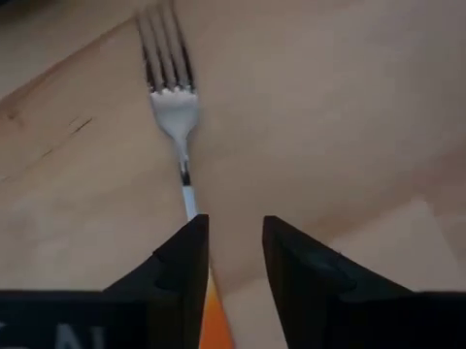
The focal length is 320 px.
Across and up/down, how far is the fork near <164, 49> from where the TCP is pointing? A rough figure will do.
Left 31 millimetres, up 61 millimetres
Question for the scene: gripper goes 28 millimetres ahead in its facing direction — is the fork near <164, 49> still beyond it? Return a boolean.
True
